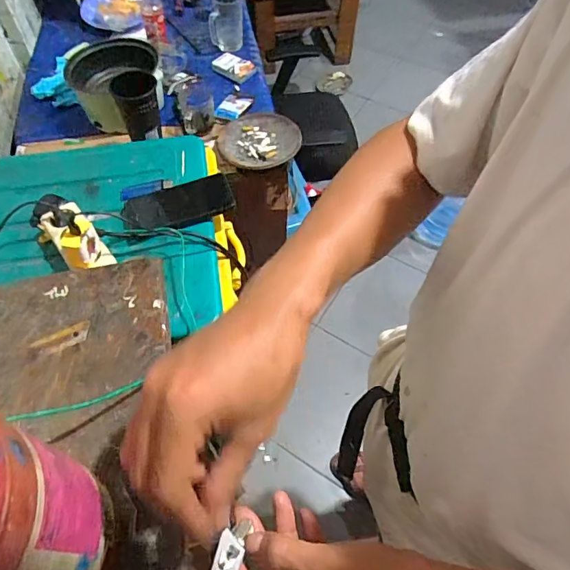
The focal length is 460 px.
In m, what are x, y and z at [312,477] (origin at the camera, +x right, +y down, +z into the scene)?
(0.078, 0.570, 1.419)

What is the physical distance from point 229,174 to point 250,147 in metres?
0.081

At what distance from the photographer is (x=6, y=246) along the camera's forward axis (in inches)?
26.62

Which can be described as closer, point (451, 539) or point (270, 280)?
point (270, 280)

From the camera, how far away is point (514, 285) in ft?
0.862

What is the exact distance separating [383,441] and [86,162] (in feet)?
2.091

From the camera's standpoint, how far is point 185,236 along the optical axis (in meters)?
0.670

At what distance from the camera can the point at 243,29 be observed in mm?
1147

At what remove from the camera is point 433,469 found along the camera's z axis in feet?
1.197

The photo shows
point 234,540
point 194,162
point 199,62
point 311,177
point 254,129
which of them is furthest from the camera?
point 311,177

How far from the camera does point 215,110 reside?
1.029 m

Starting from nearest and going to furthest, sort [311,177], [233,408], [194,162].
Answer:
[233,408] < [194,162] < [311,177]

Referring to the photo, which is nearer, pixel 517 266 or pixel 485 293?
pixel 517 266

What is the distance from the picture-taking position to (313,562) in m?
0.295

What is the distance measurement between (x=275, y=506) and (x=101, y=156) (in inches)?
25.43

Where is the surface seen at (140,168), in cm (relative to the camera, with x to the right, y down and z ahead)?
(-24.3, -19.7, 75.8)

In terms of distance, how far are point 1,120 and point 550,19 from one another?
1.106 meters

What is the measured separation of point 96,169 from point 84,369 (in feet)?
1.580

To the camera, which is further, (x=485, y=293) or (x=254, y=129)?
(x=254, y=129)

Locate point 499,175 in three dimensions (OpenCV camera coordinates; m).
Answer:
(0.134, -0.069, 0.295)

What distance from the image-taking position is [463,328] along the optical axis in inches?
12.31

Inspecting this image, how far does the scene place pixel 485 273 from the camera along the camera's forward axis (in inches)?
11.54
